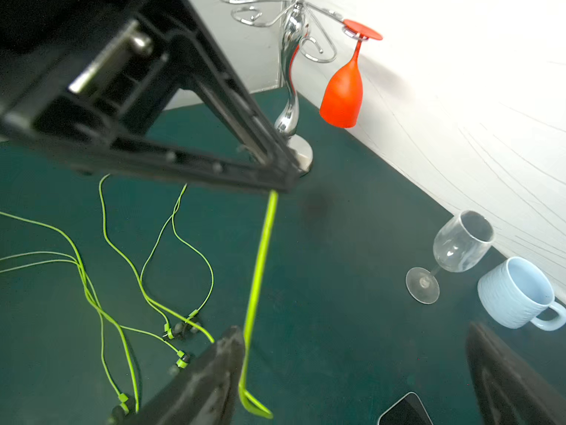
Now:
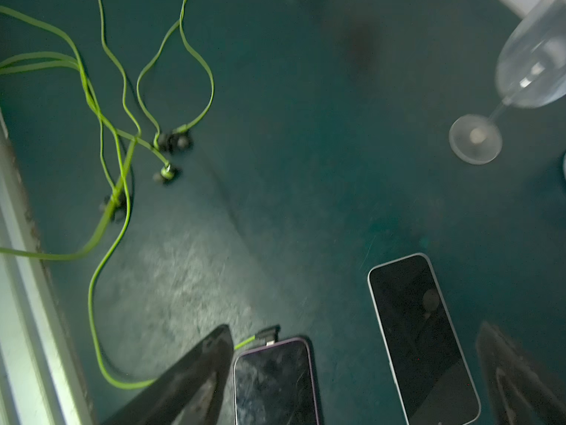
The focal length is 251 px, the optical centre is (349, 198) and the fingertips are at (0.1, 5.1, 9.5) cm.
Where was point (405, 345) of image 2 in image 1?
out of view
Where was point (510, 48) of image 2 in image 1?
[437, 241]
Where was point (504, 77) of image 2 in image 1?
[436, 251]
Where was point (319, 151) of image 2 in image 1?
[316, 315]
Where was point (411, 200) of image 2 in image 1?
[393, 345]
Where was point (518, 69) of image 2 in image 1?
[442, 250]
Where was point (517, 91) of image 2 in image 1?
[444, 260]
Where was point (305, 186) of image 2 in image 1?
[311, 349]
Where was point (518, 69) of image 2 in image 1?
[443, 250]
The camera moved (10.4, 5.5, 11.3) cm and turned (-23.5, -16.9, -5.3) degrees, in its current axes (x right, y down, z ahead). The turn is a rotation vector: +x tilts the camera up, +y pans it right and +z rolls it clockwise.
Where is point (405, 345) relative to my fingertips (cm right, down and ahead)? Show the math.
Same point in image 1: out of view, so can't triangulate
Depth: about 25.5 cm
Right of the camera: about 5.6 cm
Down from the camera: about 13.9 cm
Offset = (right, down, depth) - fingertips = (5.6, 13.9, 25.5) - (0.1, 5.1, 9.5) = (5.5, 8.8, 16.0) cm
Is that point where the fingertips would close? no
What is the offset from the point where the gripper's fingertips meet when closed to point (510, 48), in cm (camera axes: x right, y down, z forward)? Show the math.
Same point in image 1: (437, 241)
Lens distortion: small, but non-square pixels can throw off triangulation
Depth: about 23.0 cm
Right of the camera: about 14.7 cm
Down from the camera: about -12.8 cm
Offset = (right, down, depth) - fingertips = (14.7, -12.8, 23.0) - (0.1, 5.1, 9.5) = (14.6, -17.9, 13.5) cm
Is that point where the fingertips would close? no
